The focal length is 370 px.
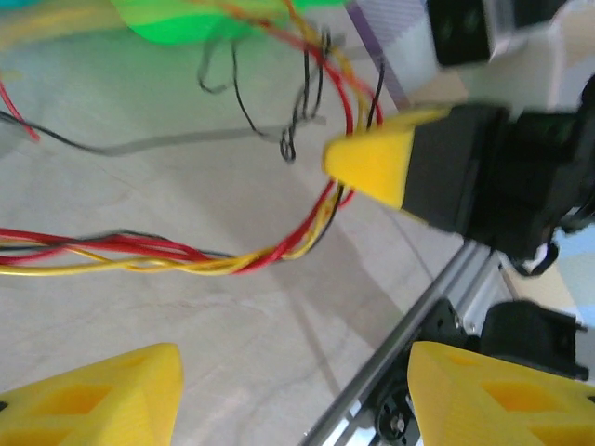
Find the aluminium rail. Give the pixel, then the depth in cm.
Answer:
(408, 335), 41.6 cm

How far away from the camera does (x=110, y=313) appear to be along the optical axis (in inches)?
9.33

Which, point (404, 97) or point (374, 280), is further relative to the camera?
point (404, 97)

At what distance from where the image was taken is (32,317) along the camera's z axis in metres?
0.211

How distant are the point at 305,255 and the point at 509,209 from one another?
213mm

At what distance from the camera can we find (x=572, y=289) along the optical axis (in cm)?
57.9

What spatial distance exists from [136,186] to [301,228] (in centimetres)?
16.6

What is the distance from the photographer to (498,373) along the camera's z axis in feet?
0.237

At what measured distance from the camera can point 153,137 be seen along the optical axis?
0.293 metres

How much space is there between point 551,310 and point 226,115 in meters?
0.355

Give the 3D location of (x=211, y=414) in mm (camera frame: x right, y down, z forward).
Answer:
(-57, 135, 257)

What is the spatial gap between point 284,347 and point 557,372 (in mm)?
218

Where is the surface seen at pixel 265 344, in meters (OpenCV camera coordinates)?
(-0.022, 0.099, 0.301)

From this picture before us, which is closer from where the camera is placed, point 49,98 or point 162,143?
point 49,98

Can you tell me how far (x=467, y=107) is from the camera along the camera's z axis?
16.3 centimetres

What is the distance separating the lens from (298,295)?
0.338m

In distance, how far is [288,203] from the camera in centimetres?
36.4

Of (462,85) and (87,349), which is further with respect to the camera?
(462,85)
